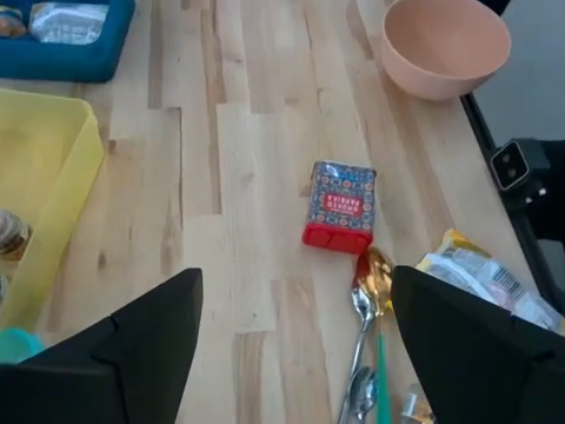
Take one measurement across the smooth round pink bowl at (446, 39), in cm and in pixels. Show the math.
Real size: about 14.6 cm
Opposite edges: (381, 50), (510, 50)
Apparent size = 510 - 381 = 129 px
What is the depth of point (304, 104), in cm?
48.9
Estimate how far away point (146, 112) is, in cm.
47.8
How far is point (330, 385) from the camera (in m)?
0.347
